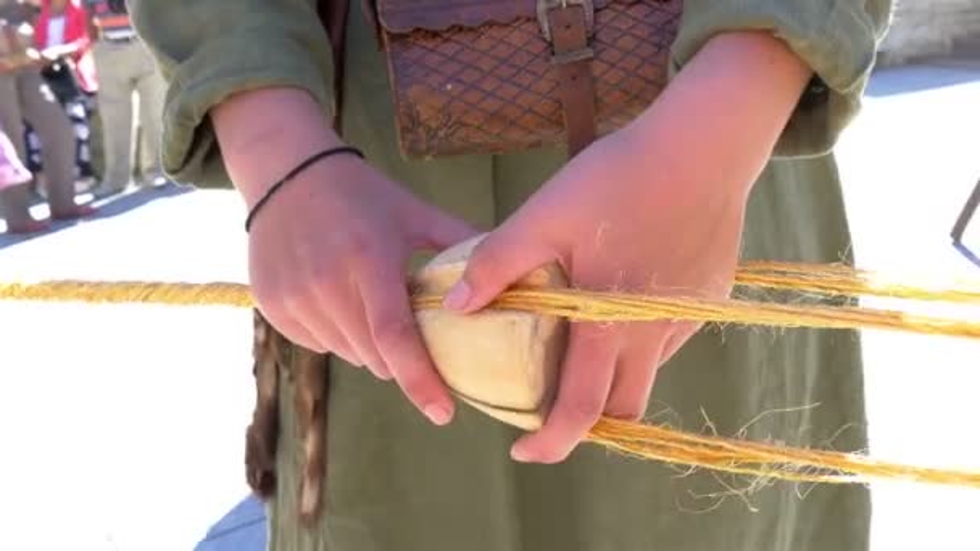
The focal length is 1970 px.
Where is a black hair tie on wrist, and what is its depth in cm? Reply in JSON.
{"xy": [294, 174], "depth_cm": 84.9}
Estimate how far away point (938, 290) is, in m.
0.812
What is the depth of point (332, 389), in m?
1.025
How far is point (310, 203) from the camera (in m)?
0.839
